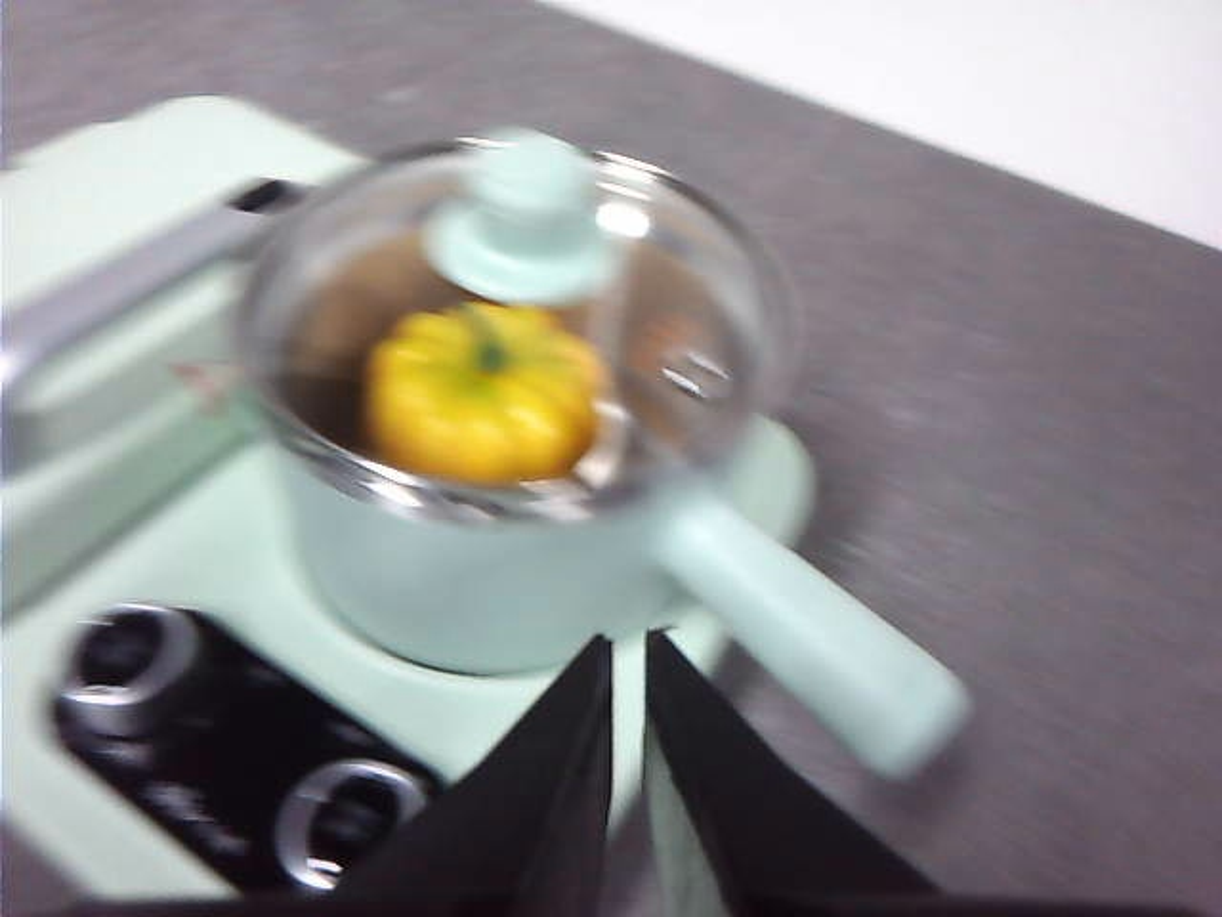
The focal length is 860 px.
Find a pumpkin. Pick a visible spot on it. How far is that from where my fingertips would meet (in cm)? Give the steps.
Where the fingertips would meet: at (633, 662), depth ≈ 12.3 cm
Pumpkin: at (482, 394), depth ≈ 27.8 cm
Forward = object depth - fingertip depth = 27.8 - 12.3 = 15.5 cm
Right of the fingertips ≈ -4.8 cm
Down from the fingertips ≈ -4.9 cm
Total distance = √(forward² + right² + down²) = √(15.5² + (-4.8)² + (-4.9)²) = 16.9 cm
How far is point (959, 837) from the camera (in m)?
0.305
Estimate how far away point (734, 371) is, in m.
0.234
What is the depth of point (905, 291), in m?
0.516
